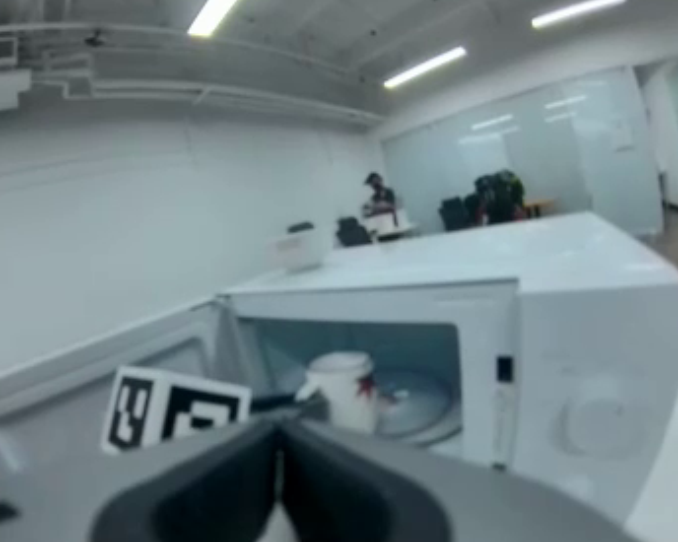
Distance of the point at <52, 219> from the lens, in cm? Roughly 195.7 cm.
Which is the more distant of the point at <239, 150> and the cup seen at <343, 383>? Looks like the point at <239, 150>.
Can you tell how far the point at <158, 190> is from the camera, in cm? Roughly 274.5 cm from the viewpoint.
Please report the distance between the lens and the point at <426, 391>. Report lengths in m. Close to 0.421 m.
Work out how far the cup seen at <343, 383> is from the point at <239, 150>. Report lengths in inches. 150.7 in
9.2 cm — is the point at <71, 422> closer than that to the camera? no
